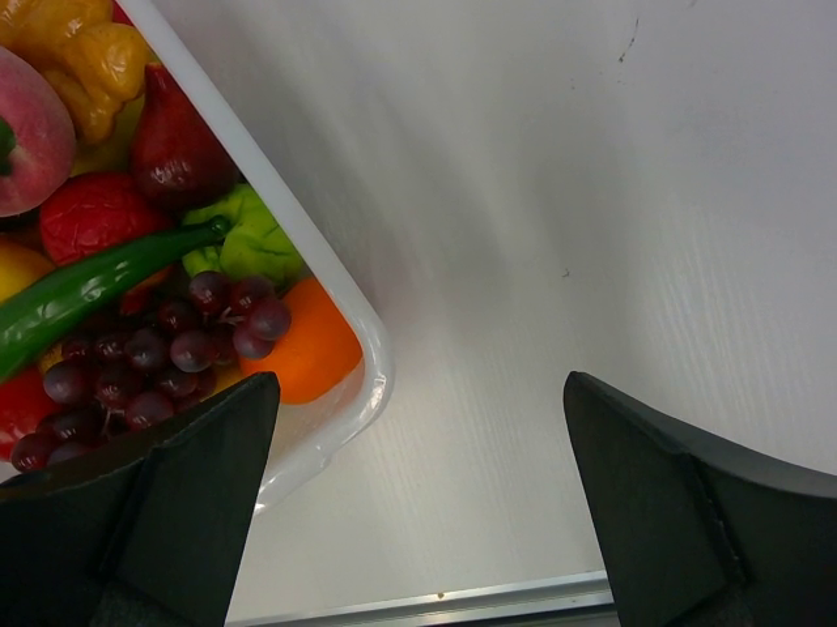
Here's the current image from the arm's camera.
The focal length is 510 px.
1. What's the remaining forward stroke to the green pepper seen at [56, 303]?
Around 79 millimetres forward.
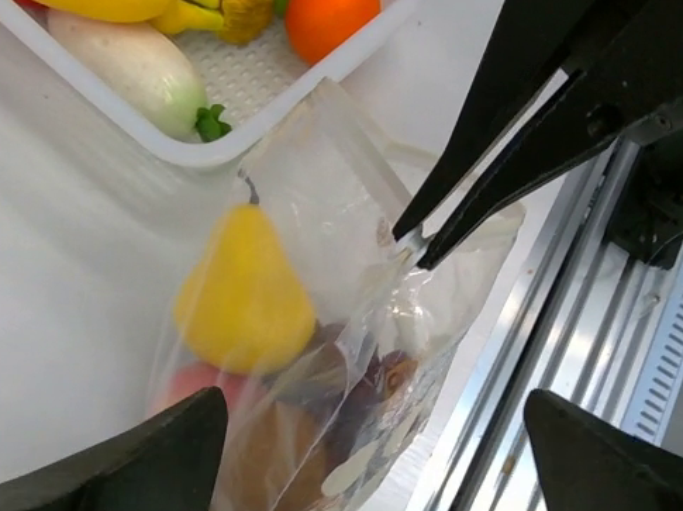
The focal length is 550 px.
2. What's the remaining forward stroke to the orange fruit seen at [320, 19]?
Around 348 millimetres forward.
